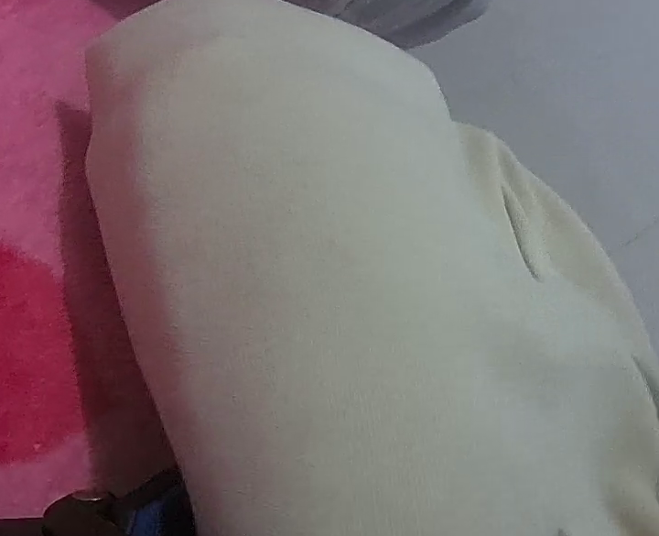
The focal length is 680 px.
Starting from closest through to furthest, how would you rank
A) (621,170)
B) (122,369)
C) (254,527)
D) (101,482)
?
1. (254,527)
2. (101,482)
3. (122,369)
4. (621,170)

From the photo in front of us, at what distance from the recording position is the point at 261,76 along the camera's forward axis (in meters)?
0.148

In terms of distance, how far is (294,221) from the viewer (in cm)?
13.4

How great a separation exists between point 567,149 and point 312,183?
97.7 centimetres

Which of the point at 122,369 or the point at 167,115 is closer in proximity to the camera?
the point at 167,115

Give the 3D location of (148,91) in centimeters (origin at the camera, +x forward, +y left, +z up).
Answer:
(14.5, 4.1, 3.9)

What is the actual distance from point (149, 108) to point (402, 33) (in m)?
0.180

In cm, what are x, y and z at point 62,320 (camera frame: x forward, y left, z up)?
(15.6, 6.5, -1.2)

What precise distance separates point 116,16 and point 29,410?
0.155m

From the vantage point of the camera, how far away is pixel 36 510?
0.122 metres

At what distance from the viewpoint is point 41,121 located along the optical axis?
0.181m

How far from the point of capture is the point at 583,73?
101.8 cm

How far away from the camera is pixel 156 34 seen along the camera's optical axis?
15.4 cm

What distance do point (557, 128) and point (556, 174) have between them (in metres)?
0.077

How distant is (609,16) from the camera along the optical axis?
100.0 centimetres

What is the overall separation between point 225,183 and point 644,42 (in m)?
1.036

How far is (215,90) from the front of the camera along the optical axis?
5.68 inches

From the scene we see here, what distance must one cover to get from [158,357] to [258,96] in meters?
0.059

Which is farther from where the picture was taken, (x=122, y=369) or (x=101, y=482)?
(x=122, y=369)

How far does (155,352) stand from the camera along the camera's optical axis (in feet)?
0.428

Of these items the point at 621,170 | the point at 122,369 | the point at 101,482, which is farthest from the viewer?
the point at 621,170

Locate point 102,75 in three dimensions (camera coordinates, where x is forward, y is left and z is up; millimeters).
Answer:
(156, 57, 46)
